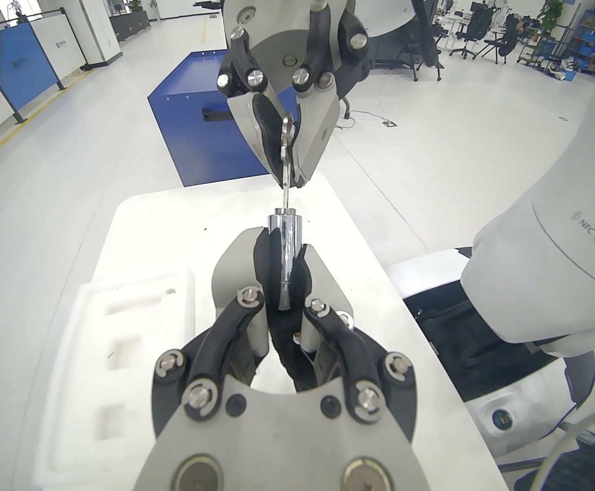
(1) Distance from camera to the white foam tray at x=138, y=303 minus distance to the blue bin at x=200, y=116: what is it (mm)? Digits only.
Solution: -195
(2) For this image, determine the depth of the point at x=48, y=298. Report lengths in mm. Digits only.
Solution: 1054
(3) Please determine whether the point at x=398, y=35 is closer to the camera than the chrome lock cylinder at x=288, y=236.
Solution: No.
